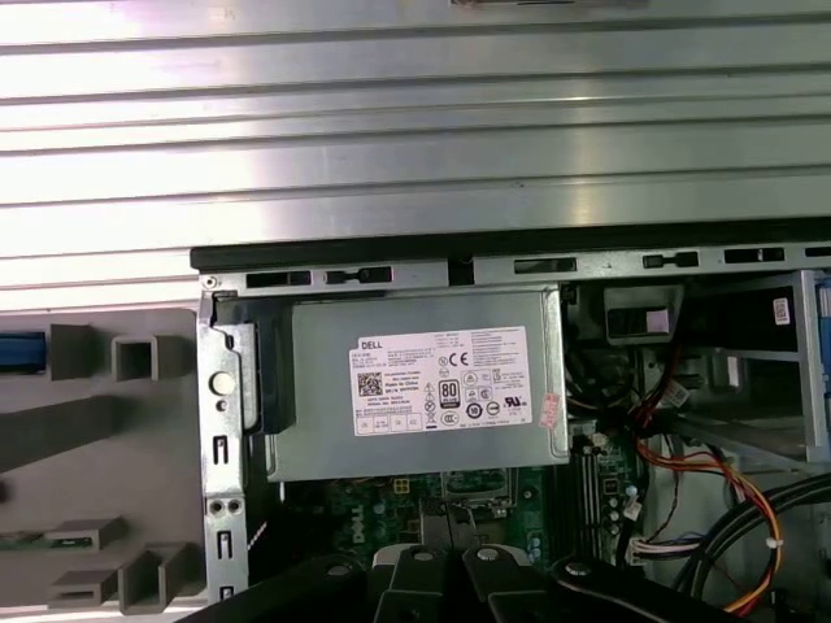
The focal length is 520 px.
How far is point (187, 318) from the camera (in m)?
0.374
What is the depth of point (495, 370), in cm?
22.3
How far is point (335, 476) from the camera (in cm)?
22.0
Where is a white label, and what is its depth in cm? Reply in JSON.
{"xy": [448, 379], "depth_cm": 22.2}
